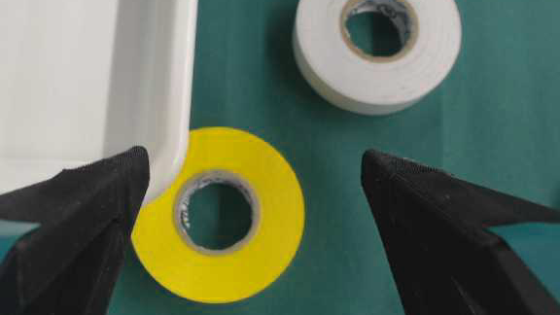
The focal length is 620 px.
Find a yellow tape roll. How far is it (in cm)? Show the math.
Location: (227, 156)
Opposite edges: (179, 294), (272, 146)
Size in the image = sqrt((272 - 179)**2 + (294 - 146)**2) = 175 px
True size ~ 7.3 cm
Depth = focal length * true size / size in the image = 620 * 7.3 / 175 = 25.9 cm
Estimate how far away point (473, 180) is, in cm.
28.7
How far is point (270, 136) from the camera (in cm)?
28.8
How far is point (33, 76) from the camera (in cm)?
28.7
